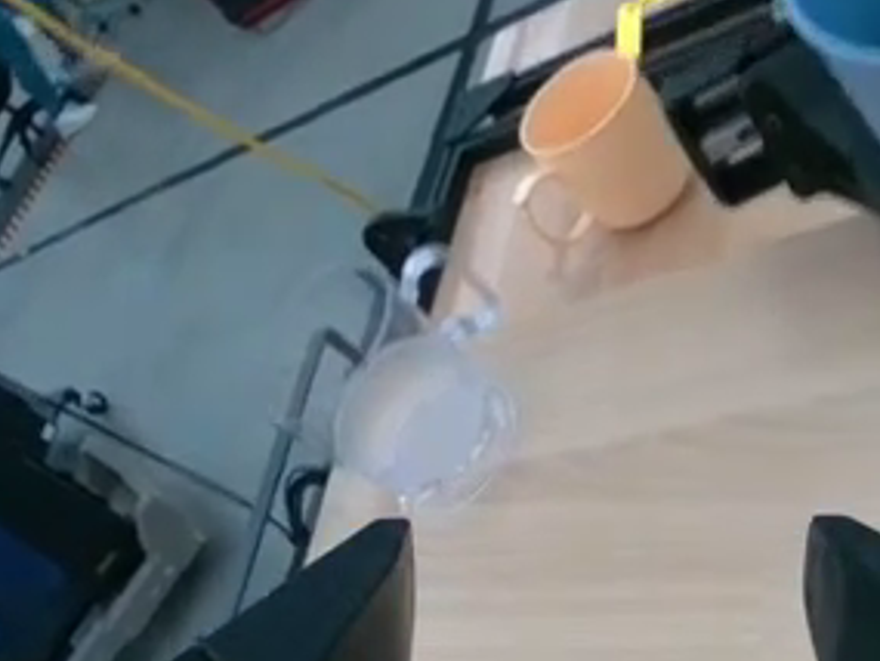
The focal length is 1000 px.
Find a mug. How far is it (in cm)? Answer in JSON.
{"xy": [600, 140], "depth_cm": 60.1}
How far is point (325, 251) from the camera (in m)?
2.691
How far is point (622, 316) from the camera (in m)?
0.412
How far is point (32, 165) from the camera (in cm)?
451.3
